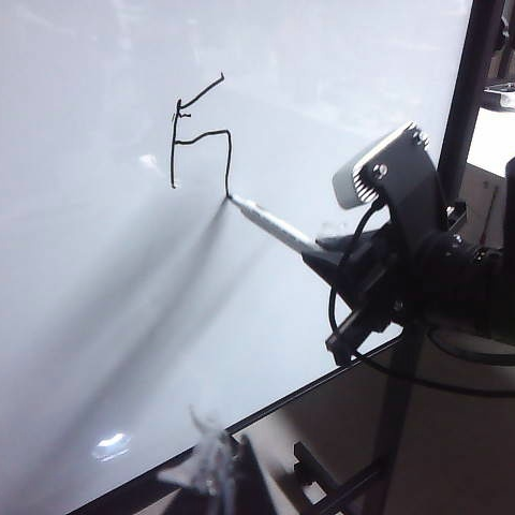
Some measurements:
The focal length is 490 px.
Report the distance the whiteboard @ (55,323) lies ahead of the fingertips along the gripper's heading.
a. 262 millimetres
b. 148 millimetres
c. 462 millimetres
a. 262 millimetres

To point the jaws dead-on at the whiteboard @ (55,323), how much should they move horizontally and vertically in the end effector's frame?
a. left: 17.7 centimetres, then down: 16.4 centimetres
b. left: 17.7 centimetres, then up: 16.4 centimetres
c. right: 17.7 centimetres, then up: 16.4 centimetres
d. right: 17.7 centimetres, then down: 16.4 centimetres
a. left: 17.7 centimetres, then down: 16.4 centimetres

